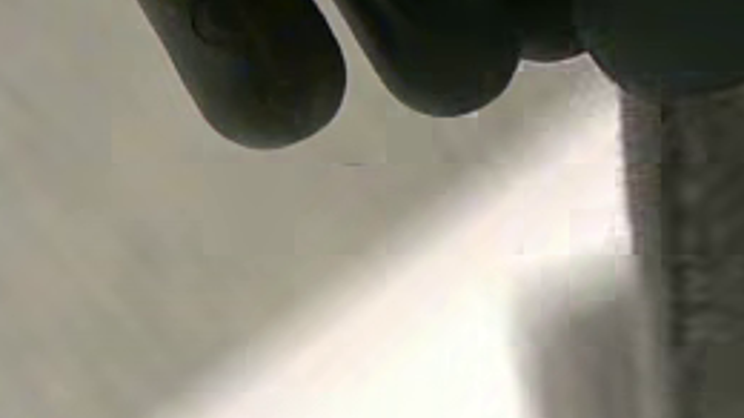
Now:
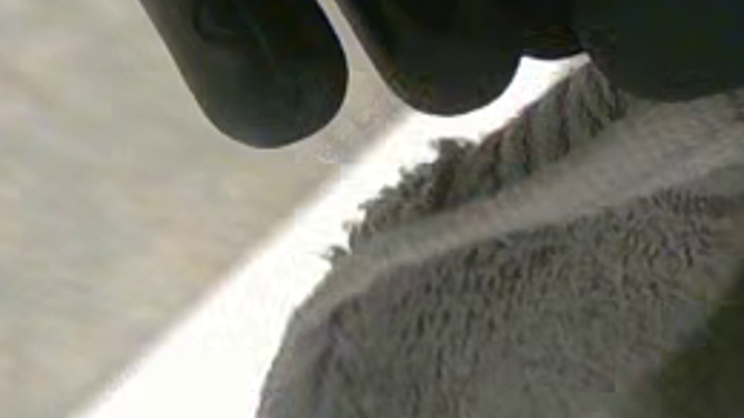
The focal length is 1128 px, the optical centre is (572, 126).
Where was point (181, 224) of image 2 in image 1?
[339, 227]
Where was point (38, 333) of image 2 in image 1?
[229, 297]
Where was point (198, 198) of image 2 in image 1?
[354, 208]
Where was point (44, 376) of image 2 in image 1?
[230, 329]
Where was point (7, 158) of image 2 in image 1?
[219, 167]
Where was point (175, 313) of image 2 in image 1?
[328, 293]
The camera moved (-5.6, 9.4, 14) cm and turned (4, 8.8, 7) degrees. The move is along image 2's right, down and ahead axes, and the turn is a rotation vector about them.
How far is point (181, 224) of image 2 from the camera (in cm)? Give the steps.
In image 1: (339, 227)
Lens distortion: small
Corrected for the turn = (339, 227) rotated by (-4, -8.8, -7) degrees = (168, 354)
Shift in y = 354 - 224 = 130 px
Pixels from centre = 354 - 126 = 228 px
Depth = (focal length * move down - pixels from centre * move ahead) / shift = (1128 * 9.4 - 228 * 14) / 130 = (10603.2 - 3192) / 130 = 7411.2 / 130 = 57.0 cm
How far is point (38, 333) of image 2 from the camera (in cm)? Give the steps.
In image 1: (229, 297)
Lens distortion: small
Corrected for the turn = (229, 297) rotated by (-4, -8.8, -7) degrees = (53, 447)
Shift in y = 447 - 333 = 114 px
Pixels from centre = 447 - 126 = 321 px
Depth = (focal length * move down - pixels from centre * move ahead) / shift = (1128 * 9.4 - 321 * 14) / 114 = (10603.2 - 4494) / 114 = 6109.2 / 114 = 53.6 cm
